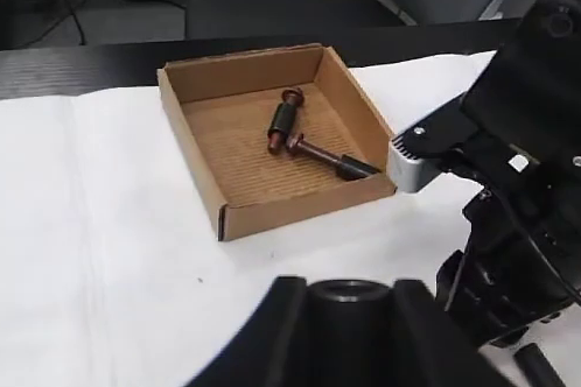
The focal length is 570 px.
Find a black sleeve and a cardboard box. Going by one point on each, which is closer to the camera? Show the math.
Black sleeve: pixel (344, 377), depth ≈ 10.2 cm
Cardboard box: pixel (307, 202), depth ≈ 41.9 cm
Comparison: 10.2 < 41.9
Closer to the camera: black sleeve
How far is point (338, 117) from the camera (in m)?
0.522
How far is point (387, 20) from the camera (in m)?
1.234
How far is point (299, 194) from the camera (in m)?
0.406
